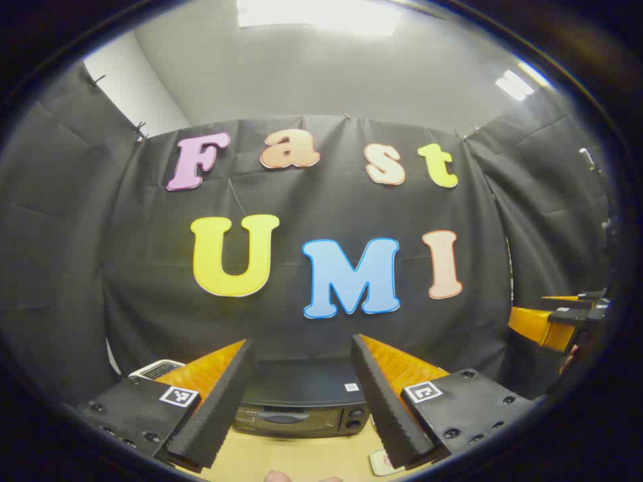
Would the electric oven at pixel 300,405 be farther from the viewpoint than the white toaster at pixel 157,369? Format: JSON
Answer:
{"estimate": false}
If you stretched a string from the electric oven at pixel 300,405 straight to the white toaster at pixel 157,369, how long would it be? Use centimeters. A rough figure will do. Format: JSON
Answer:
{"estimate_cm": 51}
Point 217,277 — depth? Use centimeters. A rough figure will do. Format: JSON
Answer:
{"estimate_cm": 71}
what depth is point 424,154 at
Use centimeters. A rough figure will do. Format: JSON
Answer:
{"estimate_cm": 92}
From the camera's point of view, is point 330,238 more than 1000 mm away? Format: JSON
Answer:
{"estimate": false}
